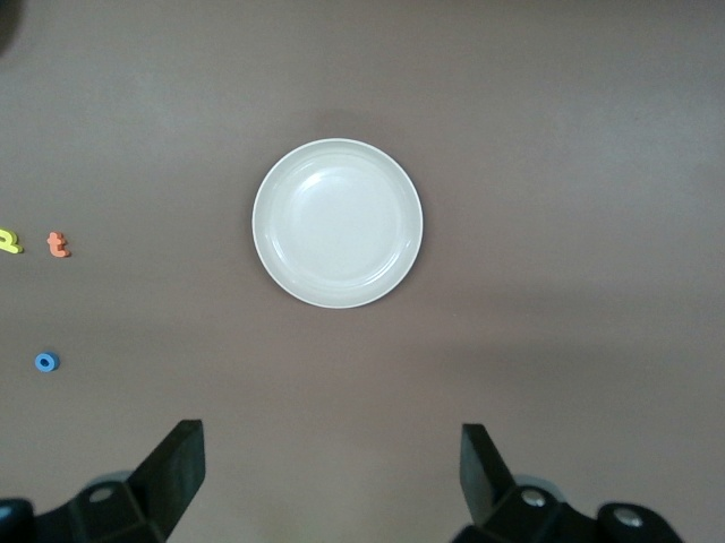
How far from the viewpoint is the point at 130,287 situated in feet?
1.81

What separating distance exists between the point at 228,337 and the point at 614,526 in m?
0.53

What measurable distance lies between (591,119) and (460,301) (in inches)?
10.45

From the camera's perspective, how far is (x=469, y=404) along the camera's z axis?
58.2cm

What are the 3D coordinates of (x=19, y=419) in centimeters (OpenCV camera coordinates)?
(-46.8, 19.8, 58.8)

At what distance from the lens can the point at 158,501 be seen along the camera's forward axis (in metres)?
0.12

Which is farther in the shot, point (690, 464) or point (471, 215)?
point (690, 464)

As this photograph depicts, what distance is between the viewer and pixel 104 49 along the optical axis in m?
0.50

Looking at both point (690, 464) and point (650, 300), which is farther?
point (690, 464)

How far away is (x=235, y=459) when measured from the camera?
0.60 m

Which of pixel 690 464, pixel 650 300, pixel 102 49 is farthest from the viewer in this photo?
pixel 690 464

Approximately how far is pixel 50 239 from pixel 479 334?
547 millimetres

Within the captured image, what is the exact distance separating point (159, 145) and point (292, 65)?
184 mm

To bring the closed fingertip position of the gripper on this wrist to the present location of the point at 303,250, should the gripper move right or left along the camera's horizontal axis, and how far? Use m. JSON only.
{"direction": "left", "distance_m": 0.065}

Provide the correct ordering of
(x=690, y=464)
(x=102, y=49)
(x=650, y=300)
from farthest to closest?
(x=690, y=464) → (x=650, y=300) → (x=102, y=49)

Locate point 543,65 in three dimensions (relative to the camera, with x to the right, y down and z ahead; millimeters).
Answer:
(204, -240, 500)

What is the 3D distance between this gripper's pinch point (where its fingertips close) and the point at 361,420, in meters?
0.45

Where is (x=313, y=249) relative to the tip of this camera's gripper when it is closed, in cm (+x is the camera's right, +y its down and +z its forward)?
(-5.3, -8.9, 37.2)

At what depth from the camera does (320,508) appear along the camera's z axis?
61.4cm

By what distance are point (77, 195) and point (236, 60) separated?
9.96 inches

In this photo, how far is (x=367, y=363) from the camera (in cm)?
57.1

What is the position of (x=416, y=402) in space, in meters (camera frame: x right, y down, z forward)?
(0.068, 0.171, 0.581)

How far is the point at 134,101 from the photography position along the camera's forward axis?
50.8 cm

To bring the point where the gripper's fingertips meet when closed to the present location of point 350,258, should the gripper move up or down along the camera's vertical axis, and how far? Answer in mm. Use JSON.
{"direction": "up", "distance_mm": 78}

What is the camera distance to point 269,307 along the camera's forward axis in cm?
55.7

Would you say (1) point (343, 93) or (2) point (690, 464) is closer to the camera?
(1) point (343, 93)

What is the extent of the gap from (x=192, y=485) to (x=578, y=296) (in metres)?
0.53
